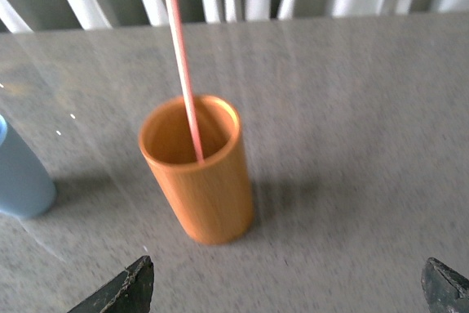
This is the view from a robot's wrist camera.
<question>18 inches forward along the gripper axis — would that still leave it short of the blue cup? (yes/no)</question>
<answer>No.</answer>
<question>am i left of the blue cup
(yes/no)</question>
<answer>No.</answer>
